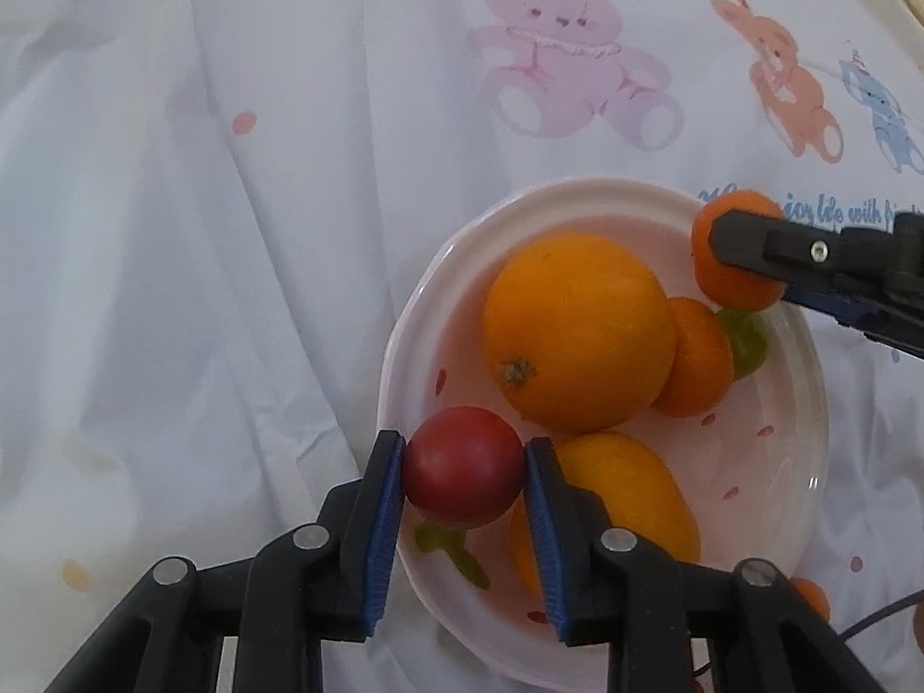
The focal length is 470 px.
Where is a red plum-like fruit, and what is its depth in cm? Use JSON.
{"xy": [464, 475], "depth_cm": 10.3}
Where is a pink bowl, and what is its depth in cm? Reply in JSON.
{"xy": [798, 498], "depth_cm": 16.3}
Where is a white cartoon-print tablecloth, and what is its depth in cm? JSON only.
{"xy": [191, 221], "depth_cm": 13.8}
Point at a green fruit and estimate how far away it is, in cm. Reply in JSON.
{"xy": [748, 341], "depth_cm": 16.9}
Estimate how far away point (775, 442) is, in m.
0.18
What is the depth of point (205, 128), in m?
0.15
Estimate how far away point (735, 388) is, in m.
0.19
